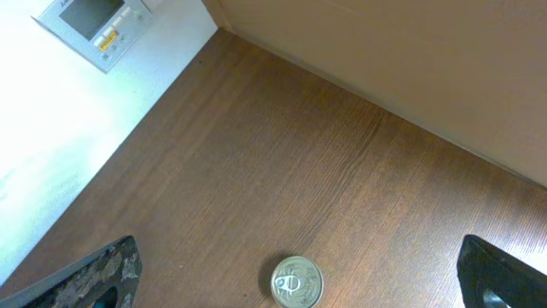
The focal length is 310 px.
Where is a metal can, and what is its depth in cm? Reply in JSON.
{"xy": [296, 281], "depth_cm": 44.4}
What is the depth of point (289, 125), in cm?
57.1
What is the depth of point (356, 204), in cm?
50.2
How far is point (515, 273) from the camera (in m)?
0.07
